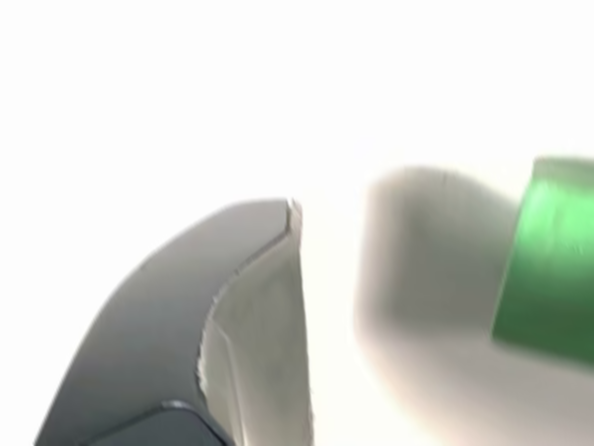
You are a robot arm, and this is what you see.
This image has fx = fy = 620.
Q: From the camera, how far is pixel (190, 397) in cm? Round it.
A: 7 centimetres.
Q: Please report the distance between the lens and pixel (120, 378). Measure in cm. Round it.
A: 8 centimetres.
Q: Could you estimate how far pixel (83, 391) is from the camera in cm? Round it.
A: 8 centimetres.
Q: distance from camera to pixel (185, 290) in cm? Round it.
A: 9 centimetres.
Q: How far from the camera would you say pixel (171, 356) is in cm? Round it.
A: 8 centimetres.
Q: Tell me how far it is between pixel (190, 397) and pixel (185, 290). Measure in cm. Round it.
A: 2 centimetres.
